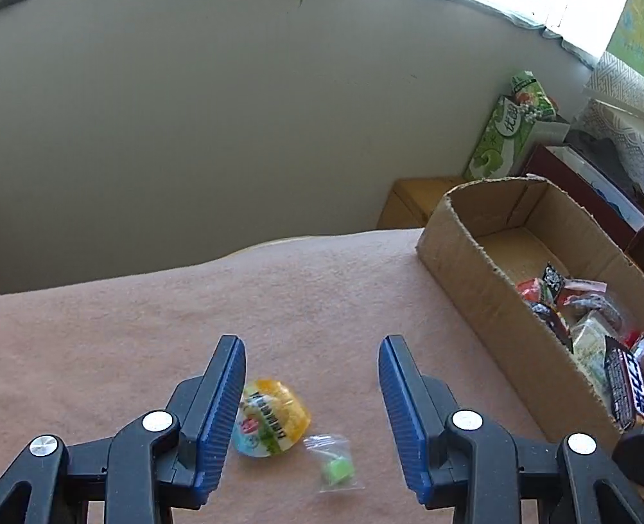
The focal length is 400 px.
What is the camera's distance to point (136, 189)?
60.2cm

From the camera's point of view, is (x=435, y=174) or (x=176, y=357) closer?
(x=176, y=357)

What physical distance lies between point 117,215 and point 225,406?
2.079ft

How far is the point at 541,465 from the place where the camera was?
0.224ft

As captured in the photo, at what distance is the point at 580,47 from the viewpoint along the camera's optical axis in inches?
29.93

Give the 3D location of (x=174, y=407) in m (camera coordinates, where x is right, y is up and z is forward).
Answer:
(-0.035, -0.035, 0.085)

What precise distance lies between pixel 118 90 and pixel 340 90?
36.7cm

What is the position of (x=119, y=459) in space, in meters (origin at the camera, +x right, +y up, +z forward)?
(-0.041, -0.041, 0.065)

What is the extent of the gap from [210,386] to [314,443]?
0.122 metres

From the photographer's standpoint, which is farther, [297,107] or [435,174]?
[435,174]

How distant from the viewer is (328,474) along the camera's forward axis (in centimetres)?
18.3

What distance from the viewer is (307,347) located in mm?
241

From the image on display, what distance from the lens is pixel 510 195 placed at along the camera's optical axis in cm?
33.5

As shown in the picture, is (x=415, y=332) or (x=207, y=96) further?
(x=207, y=96)

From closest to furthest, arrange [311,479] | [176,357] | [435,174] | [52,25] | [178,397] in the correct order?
[178,397]
[311,479]
[176,357]
[52,25]
[435,174]

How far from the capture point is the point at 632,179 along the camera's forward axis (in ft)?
2.931

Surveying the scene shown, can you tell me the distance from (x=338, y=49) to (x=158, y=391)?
0.571 metres

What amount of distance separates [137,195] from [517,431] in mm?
629

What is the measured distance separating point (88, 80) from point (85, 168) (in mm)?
149

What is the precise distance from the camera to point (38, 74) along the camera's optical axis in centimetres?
39.0

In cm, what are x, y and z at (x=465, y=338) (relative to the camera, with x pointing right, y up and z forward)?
(10.3, -5.6, 26.9)

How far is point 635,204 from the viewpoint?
0.728 m

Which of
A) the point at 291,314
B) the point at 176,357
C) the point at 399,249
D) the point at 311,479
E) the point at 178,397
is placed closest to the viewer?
the point at 178,397
